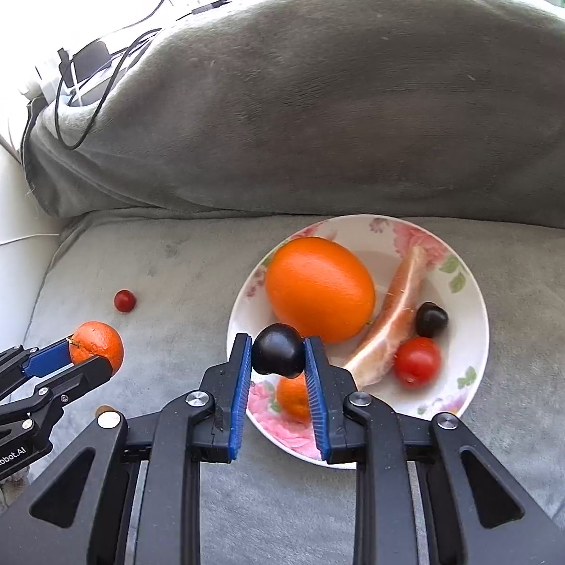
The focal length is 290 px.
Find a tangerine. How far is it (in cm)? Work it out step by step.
Pixel: (318, 286)
Opposite edges: (269, 266), (371, 313)
Size in pixels = √((371 - 269)² + (313 - 266)²) = 112 px
Real size ≈ 7.1 cm
Distance = focal length × real size / size in pixels = 290 × 7.1 / 112 = 18.4 cm
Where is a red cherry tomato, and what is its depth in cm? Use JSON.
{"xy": [418, 358], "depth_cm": 15.3}
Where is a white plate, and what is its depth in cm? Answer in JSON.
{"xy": [378, 239], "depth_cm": 21.2}
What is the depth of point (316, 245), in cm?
18.0
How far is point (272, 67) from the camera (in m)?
0.141
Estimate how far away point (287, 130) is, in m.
0.184
